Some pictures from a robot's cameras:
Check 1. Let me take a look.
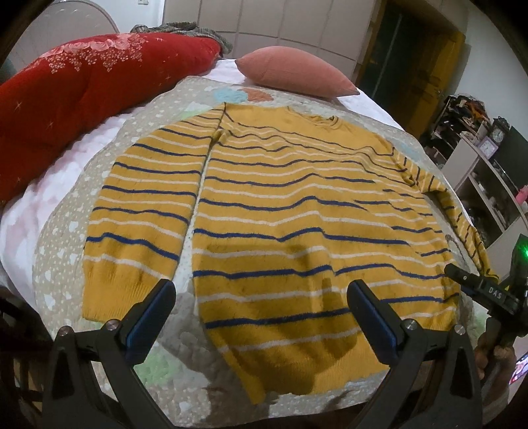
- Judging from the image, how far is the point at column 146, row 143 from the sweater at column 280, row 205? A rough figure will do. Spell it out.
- twenty-one centimetres
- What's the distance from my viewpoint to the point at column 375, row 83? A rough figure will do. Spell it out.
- two hundred twenty-seven centimetres
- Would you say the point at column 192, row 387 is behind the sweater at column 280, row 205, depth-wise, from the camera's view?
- no
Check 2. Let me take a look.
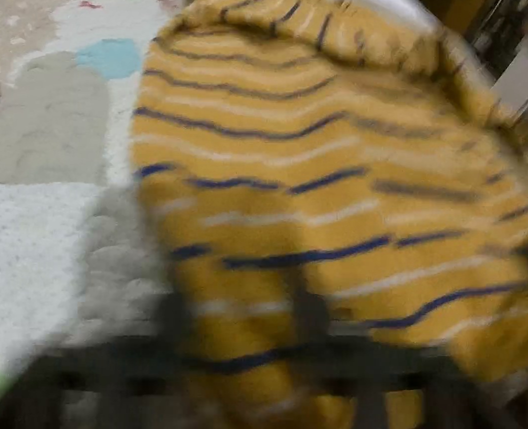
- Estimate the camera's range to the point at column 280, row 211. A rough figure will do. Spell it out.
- fourteen centimetres
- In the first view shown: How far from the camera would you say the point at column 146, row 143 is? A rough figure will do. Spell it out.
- twenty-five centimetres
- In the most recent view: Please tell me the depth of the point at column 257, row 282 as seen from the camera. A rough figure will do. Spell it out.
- twelve centimetres
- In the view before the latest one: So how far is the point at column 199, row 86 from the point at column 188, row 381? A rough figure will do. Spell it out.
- sixty-five centimetres
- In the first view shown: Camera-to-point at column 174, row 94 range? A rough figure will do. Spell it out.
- forty-three centimetres
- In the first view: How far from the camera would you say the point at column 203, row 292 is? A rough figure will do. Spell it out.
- fifteen centimetres
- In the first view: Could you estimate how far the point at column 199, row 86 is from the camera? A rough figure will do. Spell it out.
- forty-eight centimetres
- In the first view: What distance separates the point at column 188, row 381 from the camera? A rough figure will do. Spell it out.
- twelve centimetres
